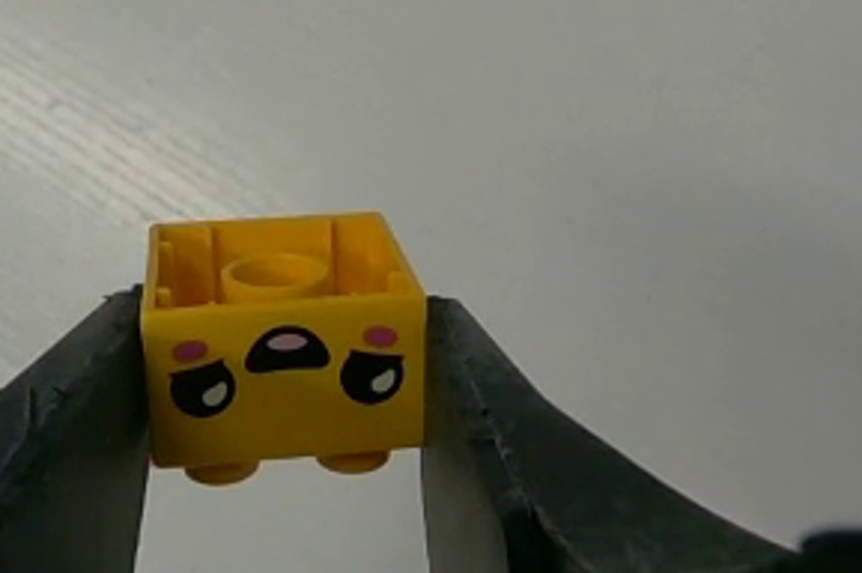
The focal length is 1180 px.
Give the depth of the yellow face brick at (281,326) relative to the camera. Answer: Somewhere near 131 millimeters.
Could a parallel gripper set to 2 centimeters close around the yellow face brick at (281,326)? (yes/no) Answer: No
